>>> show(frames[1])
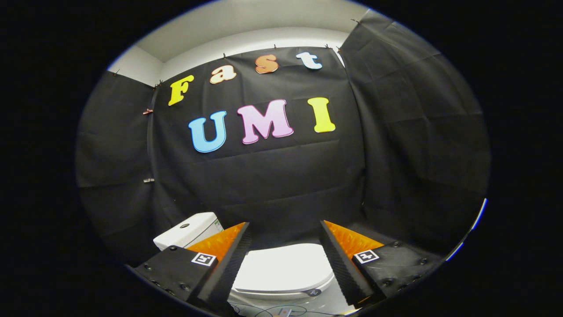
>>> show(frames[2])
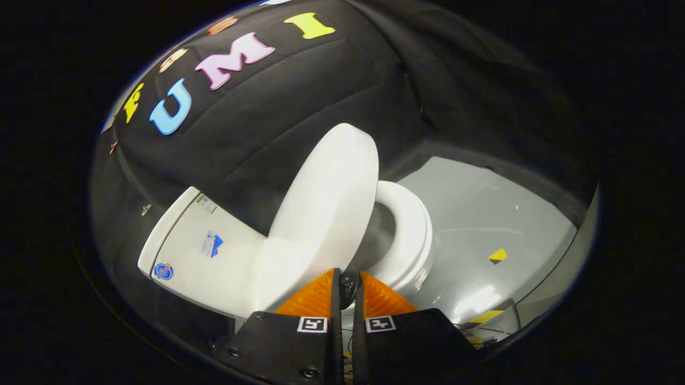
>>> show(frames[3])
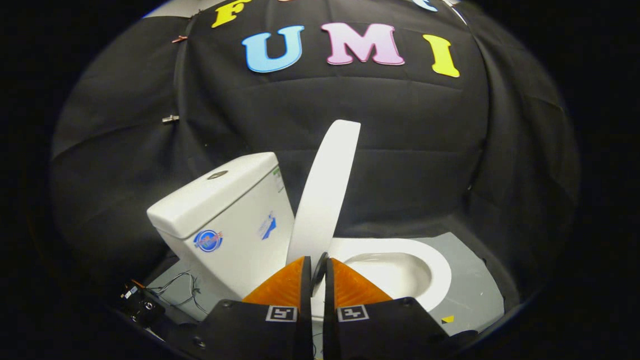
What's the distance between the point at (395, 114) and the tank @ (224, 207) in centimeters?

74.9 centimetres

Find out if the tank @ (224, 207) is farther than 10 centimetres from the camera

Yes

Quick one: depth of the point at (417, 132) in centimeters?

71.1 centimetres

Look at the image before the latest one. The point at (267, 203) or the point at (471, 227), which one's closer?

The point at (471, 227)

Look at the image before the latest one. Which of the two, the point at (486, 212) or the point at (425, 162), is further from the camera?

The point at (425, 162)

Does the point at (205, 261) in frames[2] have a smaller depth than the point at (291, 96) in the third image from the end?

Yes

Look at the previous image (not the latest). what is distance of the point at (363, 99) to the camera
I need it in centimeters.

64.0 centimetres

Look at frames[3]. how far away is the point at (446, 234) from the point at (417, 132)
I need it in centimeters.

59.2 centimetres

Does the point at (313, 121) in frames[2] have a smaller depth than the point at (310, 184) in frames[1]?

Yes

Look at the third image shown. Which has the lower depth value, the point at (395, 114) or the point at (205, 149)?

The point at (395, 114)

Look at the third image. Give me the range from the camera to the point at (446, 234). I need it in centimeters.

72.2 centimetres

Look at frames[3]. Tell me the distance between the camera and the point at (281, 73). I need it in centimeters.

71.1 centimetres

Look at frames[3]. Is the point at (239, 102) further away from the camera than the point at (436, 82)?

Yes

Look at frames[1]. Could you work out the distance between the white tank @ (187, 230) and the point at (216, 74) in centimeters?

146.1 centimetres

